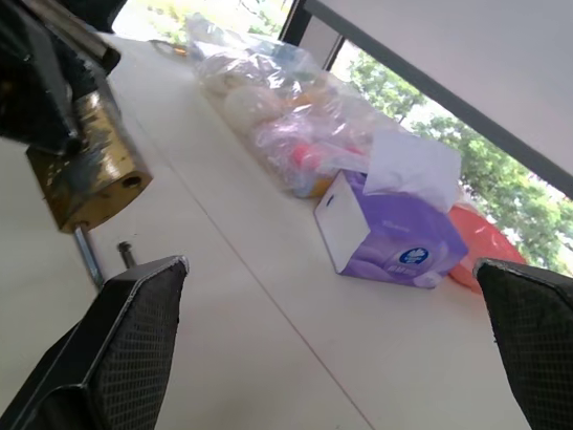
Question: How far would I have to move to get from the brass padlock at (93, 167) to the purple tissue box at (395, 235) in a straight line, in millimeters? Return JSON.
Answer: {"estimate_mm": 333}

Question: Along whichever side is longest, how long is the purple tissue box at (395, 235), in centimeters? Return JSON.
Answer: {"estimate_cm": 16.0}

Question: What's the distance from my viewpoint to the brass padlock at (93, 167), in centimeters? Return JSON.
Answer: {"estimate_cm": 10.6}

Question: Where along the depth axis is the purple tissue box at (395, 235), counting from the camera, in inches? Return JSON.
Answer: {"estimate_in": 15.5}

